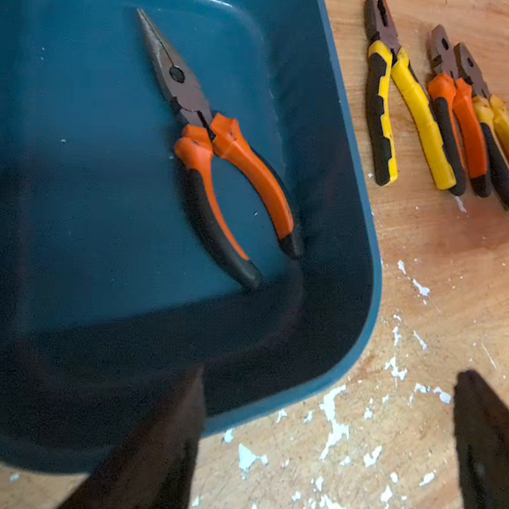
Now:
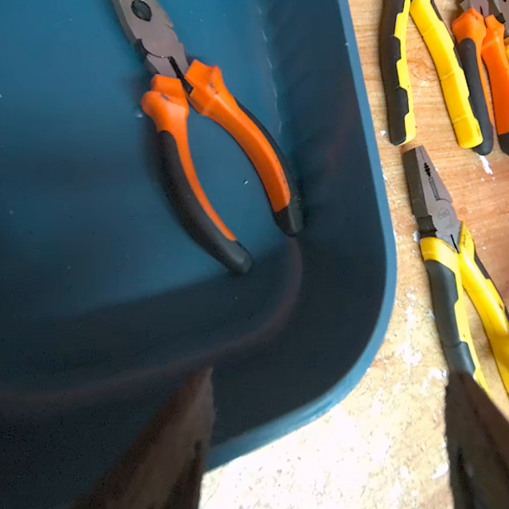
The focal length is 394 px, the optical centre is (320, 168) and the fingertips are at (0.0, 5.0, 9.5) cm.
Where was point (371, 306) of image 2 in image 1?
[361, 310]
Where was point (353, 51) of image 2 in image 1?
[345, 107]
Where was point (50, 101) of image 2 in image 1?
[102, 144]
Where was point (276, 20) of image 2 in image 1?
[281, 83]
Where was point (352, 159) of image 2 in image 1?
[345, 195]
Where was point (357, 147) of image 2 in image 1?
[348, 186]
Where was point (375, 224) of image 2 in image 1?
[365, 250]
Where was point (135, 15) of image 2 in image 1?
[171, 78]
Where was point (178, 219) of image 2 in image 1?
[201, 242]
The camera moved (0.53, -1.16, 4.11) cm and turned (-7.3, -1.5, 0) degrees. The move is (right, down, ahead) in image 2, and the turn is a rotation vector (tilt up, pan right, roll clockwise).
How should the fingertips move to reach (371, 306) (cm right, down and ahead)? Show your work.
In image 1: (361, 310)
Lens distortion: small
Corrected for the turn = (361, 310) rotated by (7.3, 1.5, 0) degrees = (370, 256)
Shift in y = 256 - 306 = -50 px
Pixels from centre = 256 - 168 = 88 px
Depth = (focal length * move down - pixels from centre * move ahead) / shift = (394 * (-1.16) - 88 * 4.11) / (-50) = (-457.04 - 361.68) / (-50) = -818.72 / (-50) = 16.4 cm
Right of the camera ~ 2.1 cm
Down from the camera ~ 5.4 cm
From the fingertips = (right, down, depth) - fingertips = (2.1, 5.4, 16.4) - (0.0, 5.0, 9.5) = (2.1, 0.4, 6.9) cm
Between the fingers? no
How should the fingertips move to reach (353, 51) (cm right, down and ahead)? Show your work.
In image 1: (345, 107)
Lens distortion: small
Corrected for the turn = (345, 107) rotated by (7.3, 1.5, 0) degrees = (356, 54)
Shift in x = 356 - 353 = 3 px, too small to triangulate
Depth by eye ~ 17.4 cm
Right of the camera ~ 1.5 cm
Down from the camera ~ -4.8 cm
From the fingertips = (right, down, depth) - fingertips = (1.5, -4.8, 17.4) - (0.0, 5.0, 9.5) = (1.5, -9.8, 7.9) cm
Between the fingers? no
